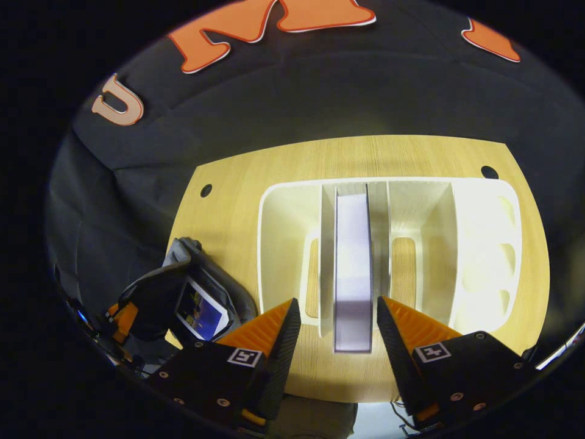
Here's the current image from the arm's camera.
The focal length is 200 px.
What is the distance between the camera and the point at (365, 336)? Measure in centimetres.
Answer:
11.5 centimetres
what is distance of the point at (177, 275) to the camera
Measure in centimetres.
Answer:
40.4 centimetres
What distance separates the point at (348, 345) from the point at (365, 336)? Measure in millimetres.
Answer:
16 millimetres
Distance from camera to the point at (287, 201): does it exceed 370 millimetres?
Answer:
No
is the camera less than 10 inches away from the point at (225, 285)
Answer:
No
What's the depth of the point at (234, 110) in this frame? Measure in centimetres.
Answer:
40.9 centimetres
